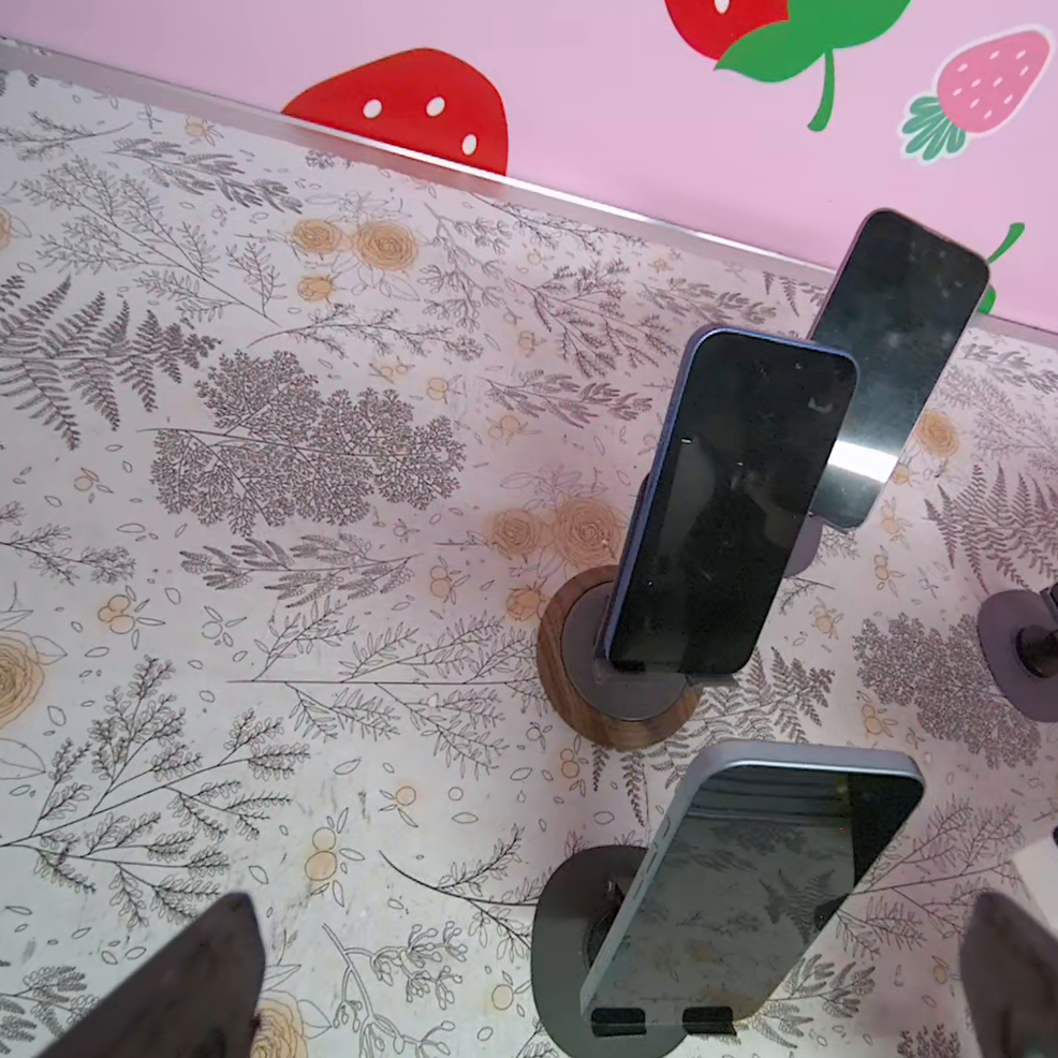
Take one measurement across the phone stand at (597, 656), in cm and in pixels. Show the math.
Real size ≈ 8.9 cm
Edge pixels: (555, 594), (656, 743)
Size in pixels = √((656 - 555)² + (743 - 594)²) = 180 px
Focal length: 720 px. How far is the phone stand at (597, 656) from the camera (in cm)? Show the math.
Distance from the camera = focal length · real size / size in pixels = 720 · 8.9 / 180 = 35.6 cm
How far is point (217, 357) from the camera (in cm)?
39.7
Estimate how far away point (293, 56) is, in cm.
47.6
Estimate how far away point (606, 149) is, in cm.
53.1
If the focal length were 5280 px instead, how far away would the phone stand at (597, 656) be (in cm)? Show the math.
Distance from the camera = focal length · real size / size in pixels = 5280 · 8.9 / 180 = 261.1 cm
